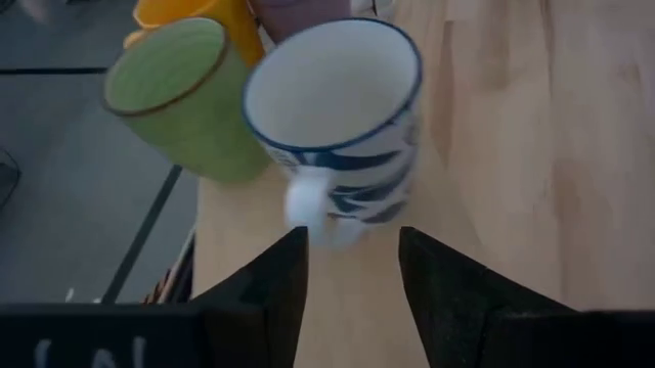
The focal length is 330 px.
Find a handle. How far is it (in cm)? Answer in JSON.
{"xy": [312, 182], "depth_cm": 13.5}
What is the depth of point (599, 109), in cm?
38.2
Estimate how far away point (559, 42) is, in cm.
44.3
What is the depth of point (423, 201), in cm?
22.4
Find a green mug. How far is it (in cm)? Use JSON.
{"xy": [178, 75], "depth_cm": 23.5}
